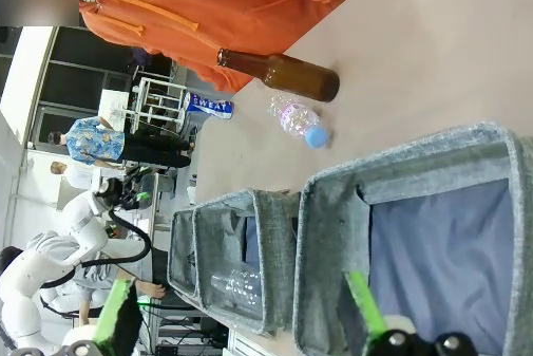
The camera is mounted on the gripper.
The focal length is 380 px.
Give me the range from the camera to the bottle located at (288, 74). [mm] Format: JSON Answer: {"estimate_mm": 541}
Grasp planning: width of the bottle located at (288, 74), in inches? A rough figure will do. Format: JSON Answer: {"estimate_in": 2}
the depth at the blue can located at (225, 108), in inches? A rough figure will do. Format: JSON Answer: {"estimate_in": 41}
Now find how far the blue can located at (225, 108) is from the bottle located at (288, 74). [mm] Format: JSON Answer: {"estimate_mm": 501}
